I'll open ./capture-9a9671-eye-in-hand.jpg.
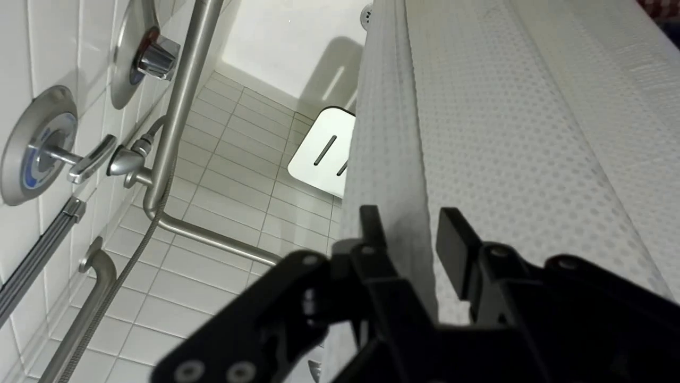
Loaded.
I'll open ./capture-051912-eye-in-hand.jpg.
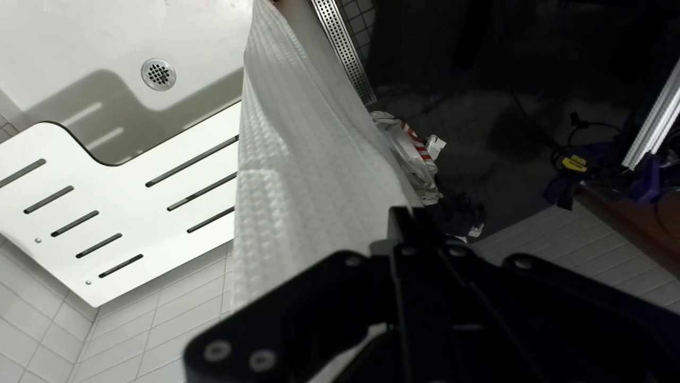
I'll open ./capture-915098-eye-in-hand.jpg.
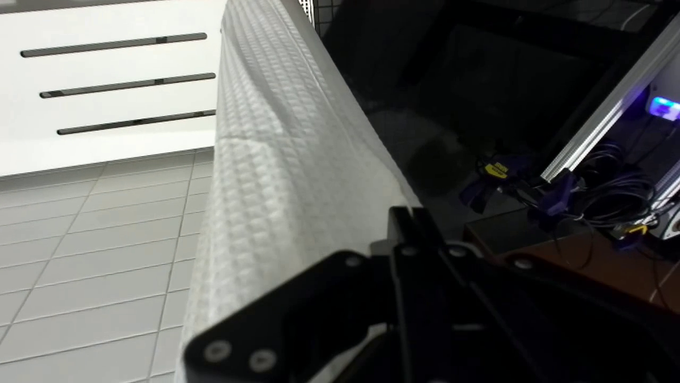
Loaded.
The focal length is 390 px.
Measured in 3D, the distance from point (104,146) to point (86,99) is 0.124 m.
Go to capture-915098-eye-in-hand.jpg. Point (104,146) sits 0.997 m from the camera.
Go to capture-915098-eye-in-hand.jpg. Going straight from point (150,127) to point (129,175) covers 0.142 m.
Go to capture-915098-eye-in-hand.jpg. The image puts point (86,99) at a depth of 0.929 m.
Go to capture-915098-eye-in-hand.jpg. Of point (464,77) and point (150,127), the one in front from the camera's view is point (150,127).
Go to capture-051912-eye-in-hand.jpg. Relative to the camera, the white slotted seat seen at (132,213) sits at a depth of 1.111 m.
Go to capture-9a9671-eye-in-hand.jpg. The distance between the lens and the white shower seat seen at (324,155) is 1.332 m.
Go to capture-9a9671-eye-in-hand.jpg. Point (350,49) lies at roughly 1.588 m from the camera.
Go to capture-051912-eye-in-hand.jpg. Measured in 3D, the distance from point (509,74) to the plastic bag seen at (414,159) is 0.565 m.
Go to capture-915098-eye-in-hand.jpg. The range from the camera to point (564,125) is 0.699 m.
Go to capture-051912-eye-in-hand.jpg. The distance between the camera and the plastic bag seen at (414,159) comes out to 1.502 m.
